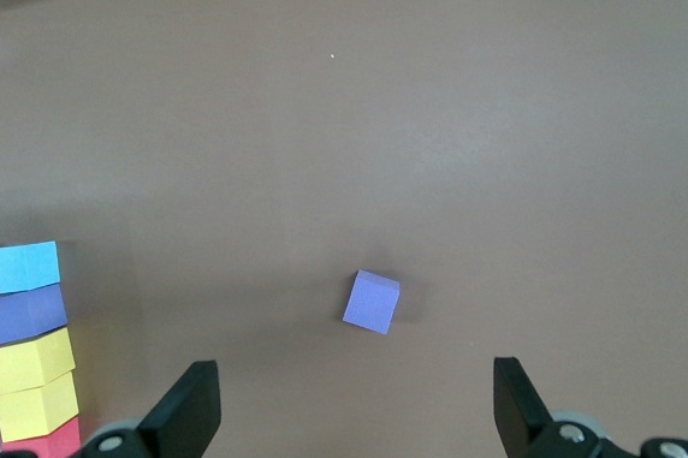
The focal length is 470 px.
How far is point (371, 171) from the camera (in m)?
0.65
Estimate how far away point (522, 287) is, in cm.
65.2
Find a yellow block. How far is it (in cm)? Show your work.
Pixel: (30, 363)
Edge pixels: (27, 341), (41, 385)
Span in pixels = sqrt((41 - 27)^2 + (385 - 341)^2) = 46 px
True span ≈ 6.0 cm
Depth = focal length * true span / span in pixels = 470 * 6.0 / 46 = 61.3 cm
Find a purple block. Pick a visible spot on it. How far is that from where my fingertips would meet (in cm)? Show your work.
Where the fingertips would meet: at (357, 367), depth ≈ 16.4 cm
Purple block: at (375, 292), depth ≈ 59.9 cm
Ahead = object depth - fingertip depth = 59.9 - 16.4 = 43.5 cm
Right of the fingertips ≈ -0.5 cm
Down from the fingertips ≈ 6.2 cm
Total distance = sqrt(ahead^2 + right^2 + down^2) = sqrt(43.5^2 + (-0.5)^2 + 6.2^2) = 43.9 cm
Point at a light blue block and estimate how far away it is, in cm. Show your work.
Pixel: (30, 265)
Edge pixels: (25, 245), (30, 288)
Span in pixels = sqrt((30 - 25)^2 + (288 - 245)^2) = 43 px
True span ≈ 5.8 cm
Depth = focal length * true span / span in pixels = 470 * 5.8 / 43 = 63.4 cm
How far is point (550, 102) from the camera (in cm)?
64.8
